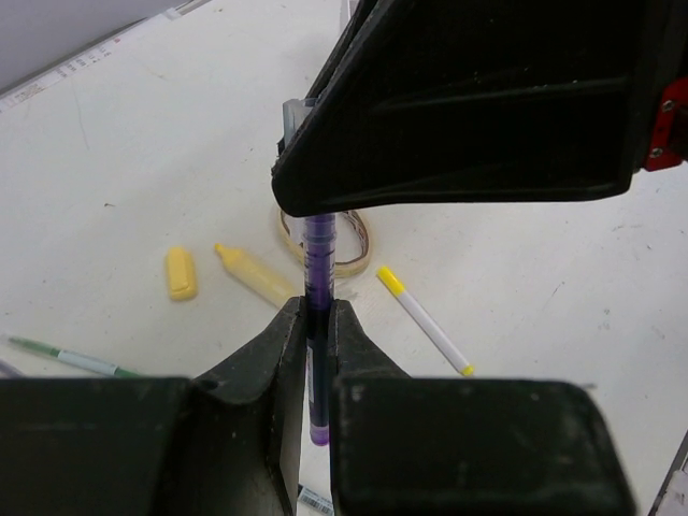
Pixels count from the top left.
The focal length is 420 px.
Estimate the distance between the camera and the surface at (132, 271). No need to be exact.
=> 15 in
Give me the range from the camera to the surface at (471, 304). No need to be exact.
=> 16 in
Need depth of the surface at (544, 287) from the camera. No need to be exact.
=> 16 in
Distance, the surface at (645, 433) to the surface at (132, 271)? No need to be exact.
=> 19 in
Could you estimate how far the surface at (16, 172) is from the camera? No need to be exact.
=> 16 in
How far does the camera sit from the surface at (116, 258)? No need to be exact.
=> 15 in
